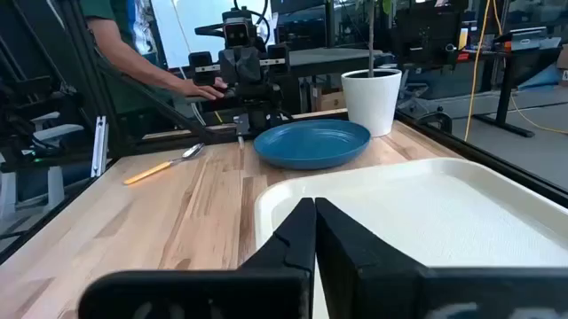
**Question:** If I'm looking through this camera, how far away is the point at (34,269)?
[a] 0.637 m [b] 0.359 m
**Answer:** [b] 0.359 m

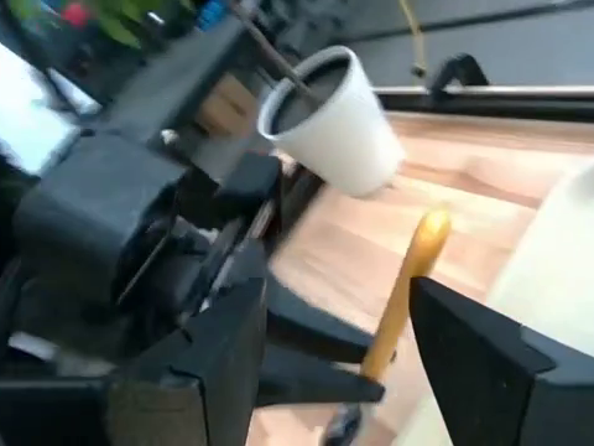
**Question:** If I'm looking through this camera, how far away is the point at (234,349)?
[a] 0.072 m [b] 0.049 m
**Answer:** [a] 0.072 m

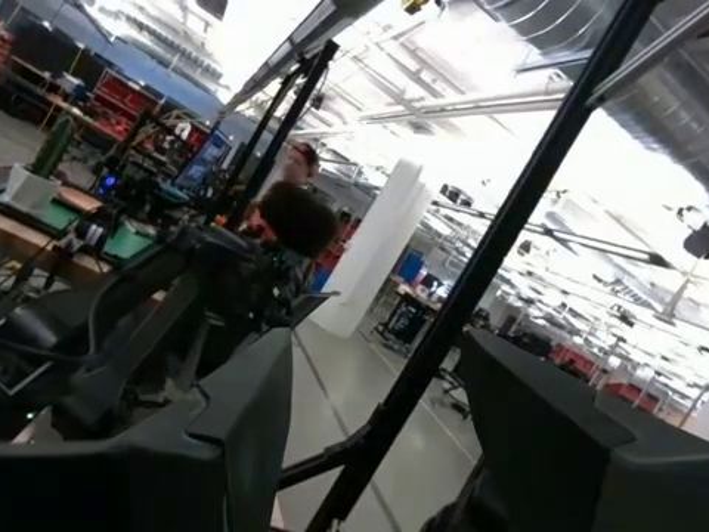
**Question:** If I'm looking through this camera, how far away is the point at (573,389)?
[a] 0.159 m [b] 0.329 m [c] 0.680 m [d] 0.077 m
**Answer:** [d] 0.077 m

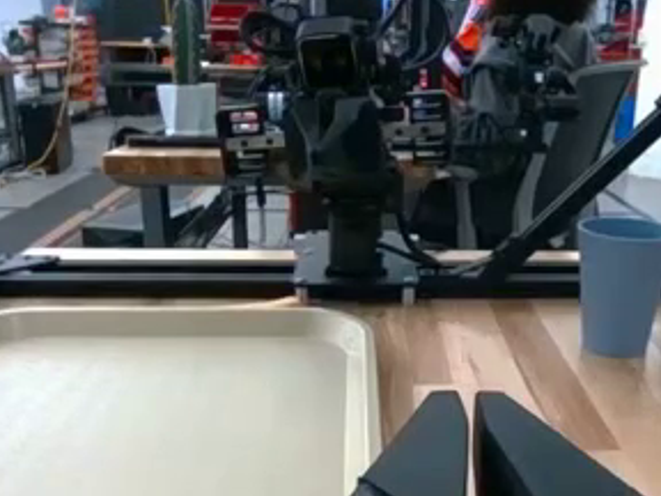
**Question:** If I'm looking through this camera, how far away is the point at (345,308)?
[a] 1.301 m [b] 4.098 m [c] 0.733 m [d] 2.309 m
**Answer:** [c] 0.733 m

